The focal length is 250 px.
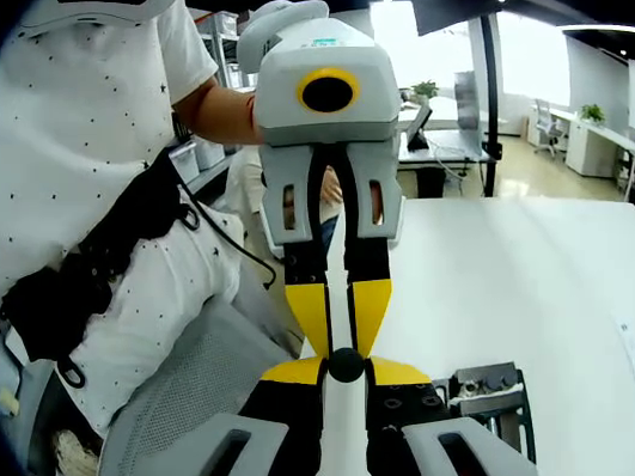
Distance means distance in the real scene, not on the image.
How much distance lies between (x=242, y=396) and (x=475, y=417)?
287 millimetres

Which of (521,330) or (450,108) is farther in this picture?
(450,108)

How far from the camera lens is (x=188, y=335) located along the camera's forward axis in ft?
0.836

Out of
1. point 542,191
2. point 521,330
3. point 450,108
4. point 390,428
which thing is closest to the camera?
point 390,428

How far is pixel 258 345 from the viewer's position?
320 mm

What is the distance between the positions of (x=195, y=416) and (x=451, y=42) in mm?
4548

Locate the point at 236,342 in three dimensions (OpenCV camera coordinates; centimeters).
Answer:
(-10.7, 13.4, 29.8)

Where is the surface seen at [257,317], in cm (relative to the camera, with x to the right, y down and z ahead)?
(-9.4, 12.3, 37.4)

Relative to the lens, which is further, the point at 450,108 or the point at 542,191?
the point at 450,108

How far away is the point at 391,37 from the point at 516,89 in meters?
2.193

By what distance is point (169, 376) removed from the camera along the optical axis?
0.221 meters

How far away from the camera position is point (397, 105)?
0.109 m

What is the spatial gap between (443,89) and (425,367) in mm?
4159

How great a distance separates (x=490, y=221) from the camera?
1.685 ft

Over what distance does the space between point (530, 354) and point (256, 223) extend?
100.6 centimetres

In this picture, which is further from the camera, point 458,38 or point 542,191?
point 458,38

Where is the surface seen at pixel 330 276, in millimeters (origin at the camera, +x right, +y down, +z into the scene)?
(25, 75, 484)

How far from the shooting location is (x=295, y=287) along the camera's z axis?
12.9 centimetres

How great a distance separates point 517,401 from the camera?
0.174 meters

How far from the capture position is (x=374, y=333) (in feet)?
0.394

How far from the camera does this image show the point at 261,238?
1.086 meters

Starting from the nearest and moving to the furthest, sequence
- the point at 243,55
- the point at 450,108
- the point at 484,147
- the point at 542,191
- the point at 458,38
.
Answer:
1. the point at 243,55
2. the point at 484,147
3. the point at 542,191
4. the point at 450,108
5. the point at 458,38

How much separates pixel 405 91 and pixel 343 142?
11.713 feet
